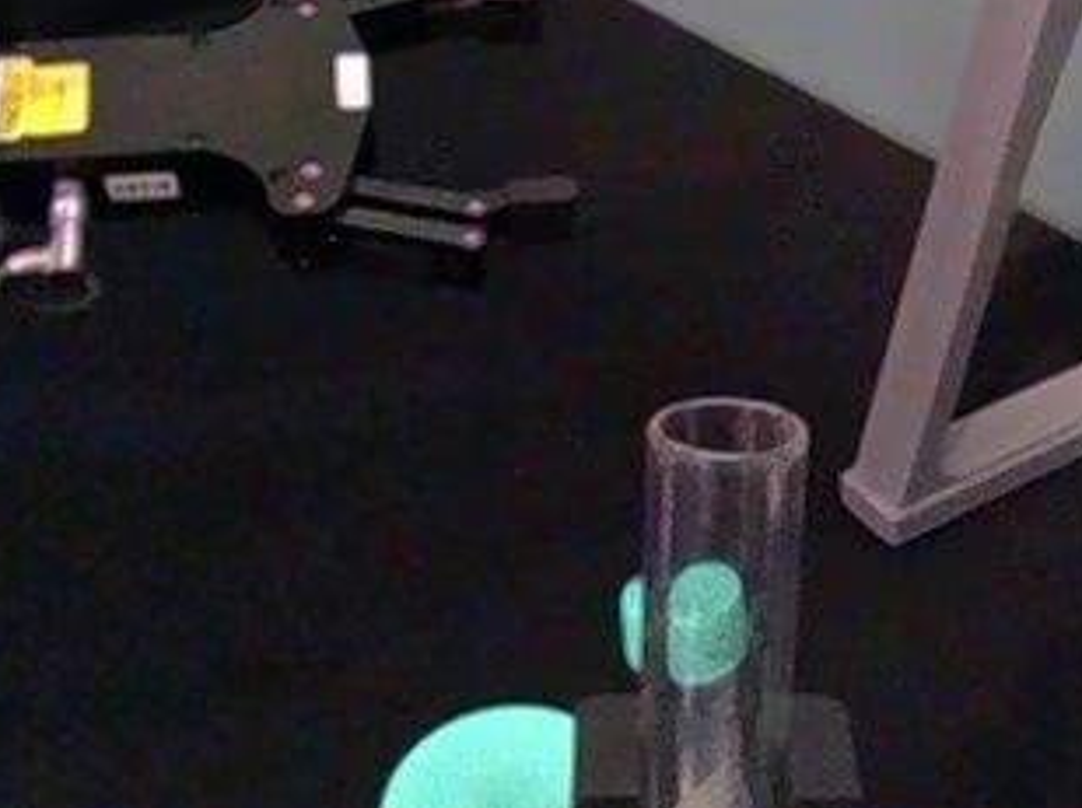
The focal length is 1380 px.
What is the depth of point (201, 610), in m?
0.38
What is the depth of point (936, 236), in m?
0.36
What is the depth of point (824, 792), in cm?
14.3
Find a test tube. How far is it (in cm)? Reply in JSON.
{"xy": [698, 799], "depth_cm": 13.9}
